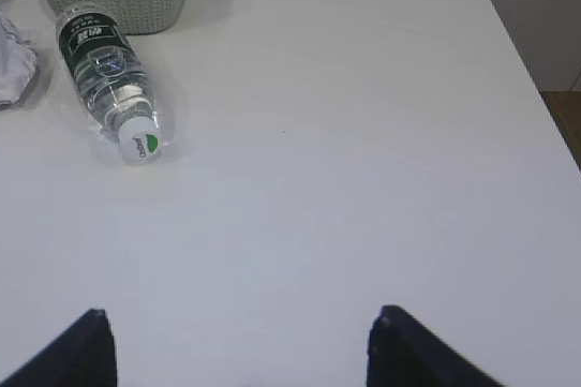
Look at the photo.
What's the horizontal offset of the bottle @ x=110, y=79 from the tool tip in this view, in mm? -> 98 mm left
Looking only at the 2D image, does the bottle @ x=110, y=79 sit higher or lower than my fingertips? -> higher
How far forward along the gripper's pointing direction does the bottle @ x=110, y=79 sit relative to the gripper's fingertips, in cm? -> approximately 33.8 cm
